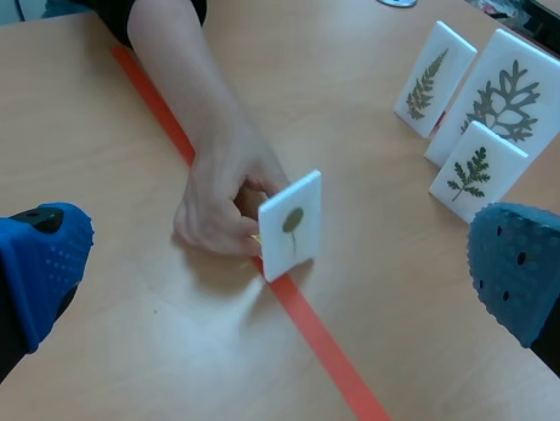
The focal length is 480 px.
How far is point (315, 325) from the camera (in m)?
0.37
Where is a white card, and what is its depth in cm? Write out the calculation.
Location: (445, 60)
Opposite edges: (408, 123), (457, 35)
Apparent size = sqrt((457 - 408)**2 + (123 - 35)**2) = 101 px
True size ~ 10.9 cm
Depth = focal length * true size / apparent size = 480 * 10.9 / 101 = 51.8 cm
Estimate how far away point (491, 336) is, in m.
0.38
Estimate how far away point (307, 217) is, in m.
0.37
